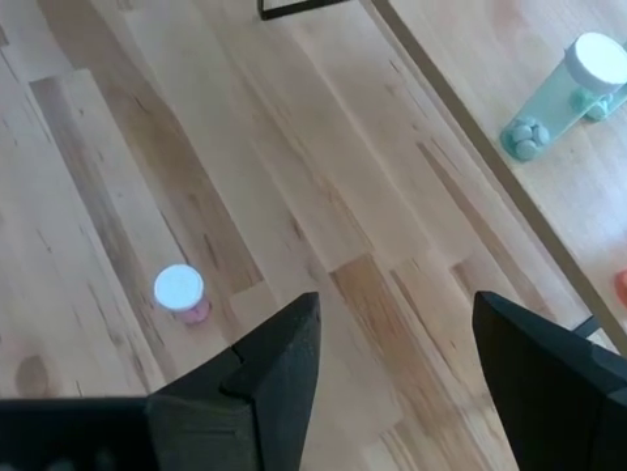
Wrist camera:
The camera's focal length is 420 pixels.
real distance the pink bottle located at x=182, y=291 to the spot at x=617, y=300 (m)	0.227
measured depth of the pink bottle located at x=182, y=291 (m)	0.251
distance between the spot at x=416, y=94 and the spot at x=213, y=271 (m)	0.252
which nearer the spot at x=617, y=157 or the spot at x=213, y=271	spot at x=617, y=157
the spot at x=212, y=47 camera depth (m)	0.391
